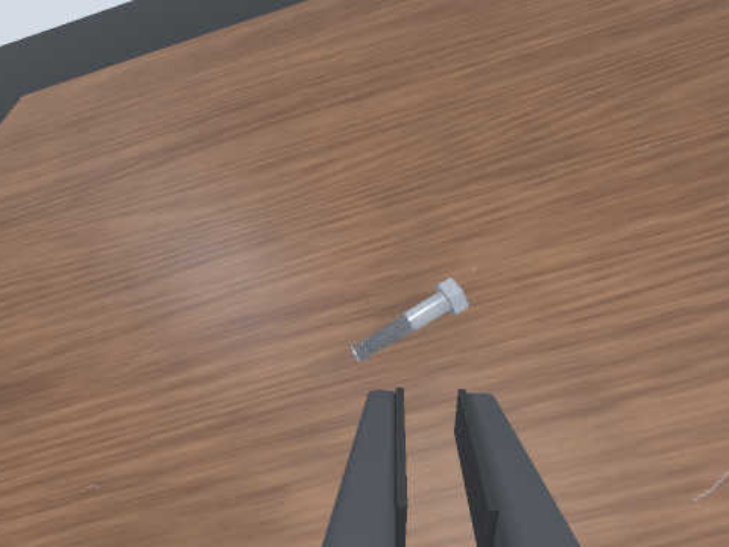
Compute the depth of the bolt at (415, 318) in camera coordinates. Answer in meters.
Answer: 0.134m
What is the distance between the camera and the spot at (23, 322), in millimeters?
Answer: 200mm
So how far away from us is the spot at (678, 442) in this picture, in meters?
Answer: 0.101m
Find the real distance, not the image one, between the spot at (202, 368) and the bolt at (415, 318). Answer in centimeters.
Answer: 9.0cm
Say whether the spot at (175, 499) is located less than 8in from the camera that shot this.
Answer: Yes
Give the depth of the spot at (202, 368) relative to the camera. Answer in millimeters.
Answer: 156mm
